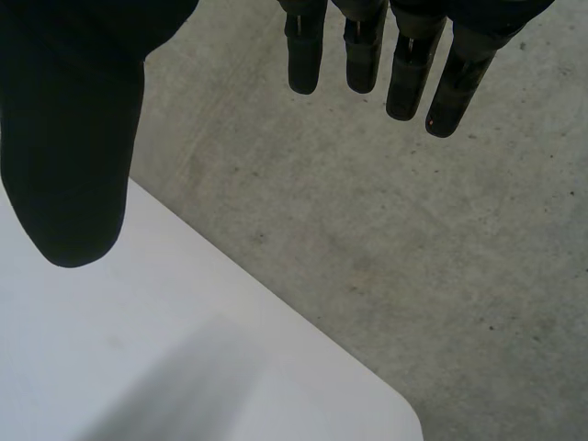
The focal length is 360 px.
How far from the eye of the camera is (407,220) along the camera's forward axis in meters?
0.642

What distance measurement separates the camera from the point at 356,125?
0.634 m

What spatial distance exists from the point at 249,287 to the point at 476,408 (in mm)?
481

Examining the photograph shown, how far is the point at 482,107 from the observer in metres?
0.586

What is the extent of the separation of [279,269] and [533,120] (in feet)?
1.646

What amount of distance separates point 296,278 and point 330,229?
119mm

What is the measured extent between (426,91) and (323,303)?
42.2 centimetres

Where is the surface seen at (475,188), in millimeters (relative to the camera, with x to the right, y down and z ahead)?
(312, -49, 609)

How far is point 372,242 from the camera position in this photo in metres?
0.661

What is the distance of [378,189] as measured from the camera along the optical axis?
2.110 ft

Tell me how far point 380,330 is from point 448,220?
241 millimetres

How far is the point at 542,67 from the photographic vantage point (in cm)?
55.9

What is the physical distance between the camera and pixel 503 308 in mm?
631

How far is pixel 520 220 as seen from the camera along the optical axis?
0.602 m

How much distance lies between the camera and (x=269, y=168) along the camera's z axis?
679 mm

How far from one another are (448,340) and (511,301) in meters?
0.128

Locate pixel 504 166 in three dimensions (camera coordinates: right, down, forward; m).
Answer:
(0.354, -0.084, 0.594)

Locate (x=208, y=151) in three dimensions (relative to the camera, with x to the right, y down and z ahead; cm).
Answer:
(-16.0, -12.8, 70.0)
